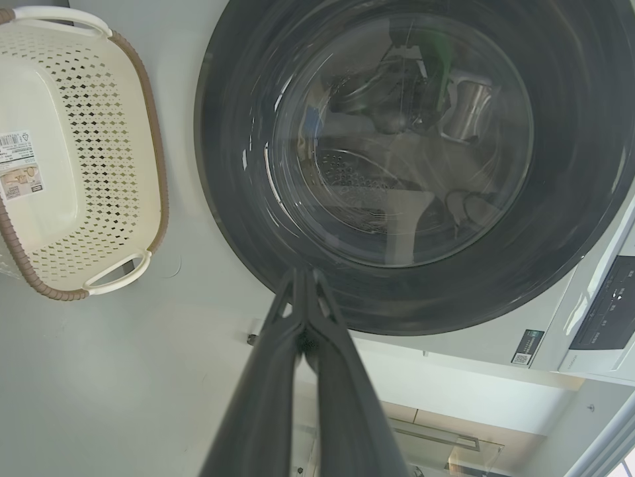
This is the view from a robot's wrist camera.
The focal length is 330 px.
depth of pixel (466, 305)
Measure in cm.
About 41.5 cm from the camera.
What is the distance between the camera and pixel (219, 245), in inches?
It's about 19.1 in away.
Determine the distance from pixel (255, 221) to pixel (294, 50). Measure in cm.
My estimate is 21.5 cm.
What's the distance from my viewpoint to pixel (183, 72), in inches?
Roughly 15.1 in.
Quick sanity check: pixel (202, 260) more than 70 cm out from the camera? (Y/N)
N
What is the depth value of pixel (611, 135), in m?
Pixel (611, 135) sits about 0.291 m away.
